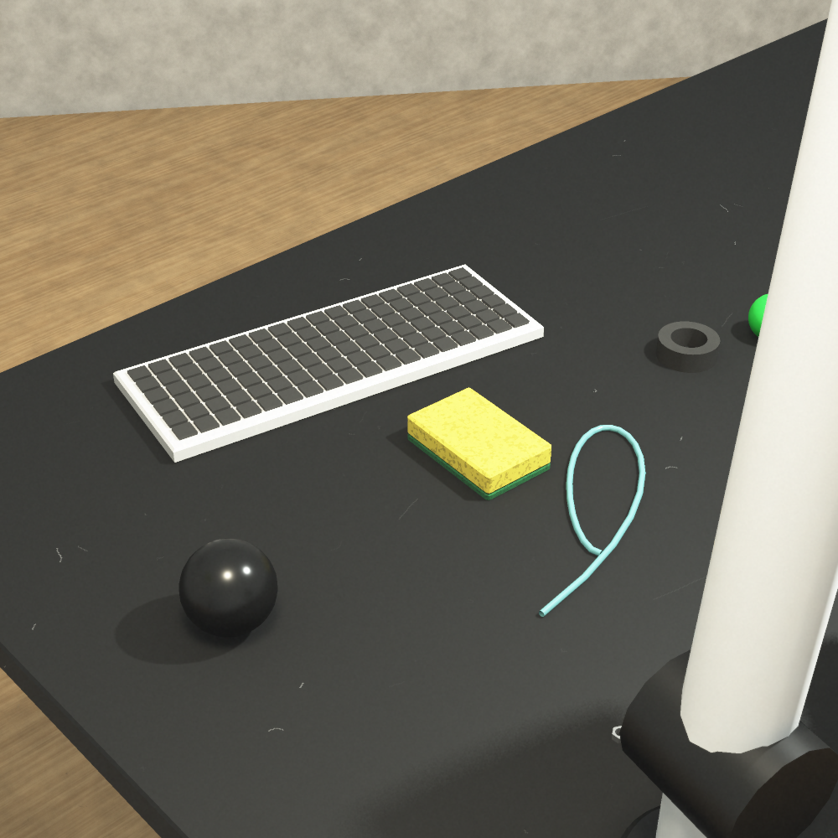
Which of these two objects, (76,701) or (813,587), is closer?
(813,587)

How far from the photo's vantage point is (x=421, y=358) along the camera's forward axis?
122.4 centimetres

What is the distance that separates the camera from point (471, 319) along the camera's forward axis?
49.95 inches

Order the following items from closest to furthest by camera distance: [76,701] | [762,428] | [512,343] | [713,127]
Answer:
1. [762,428]
2. [76,701]
3. [512,343]
4. [713,127]

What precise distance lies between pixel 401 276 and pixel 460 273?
62 millimetres

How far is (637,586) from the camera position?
1013 millimetres

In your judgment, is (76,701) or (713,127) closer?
(76,701)

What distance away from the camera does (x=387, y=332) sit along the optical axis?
125.2 cm

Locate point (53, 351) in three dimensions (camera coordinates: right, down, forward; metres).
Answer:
(-0.325, -0.060, 1.257)

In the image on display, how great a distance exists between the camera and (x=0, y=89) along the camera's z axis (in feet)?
11.97

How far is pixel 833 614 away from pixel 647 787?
0.698 ft

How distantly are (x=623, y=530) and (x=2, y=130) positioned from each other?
9.749 ft

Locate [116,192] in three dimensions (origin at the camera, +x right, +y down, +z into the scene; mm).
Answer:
(-719, -538, 3357)

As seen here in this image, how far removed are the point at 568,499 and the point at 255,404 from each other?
0.892 feet

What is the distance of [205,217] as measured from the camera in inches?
128.21

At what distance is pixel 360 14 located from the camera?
3.68 meters

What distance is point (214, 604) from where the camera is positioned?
0.93 meters
